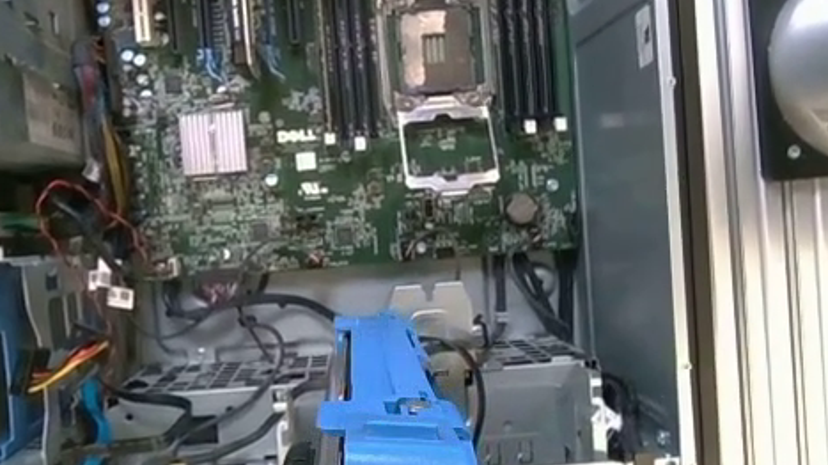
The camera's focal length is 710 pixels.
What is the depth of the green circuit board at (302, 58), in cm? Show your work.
Physical span ≈ 31.4 cm
Opposite edges: (111, 73), (564, 38)
Span in pixels = √((564 - 111)² + (73 - 38)²) = 454 px
Depth = focal length · physical span / span in pixels = 710 · 31.4 / 454 = 49.1 cm
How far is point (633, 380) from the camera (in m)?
0.416
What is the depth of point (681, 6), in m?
0.345
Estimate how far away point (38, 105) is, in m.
0.400
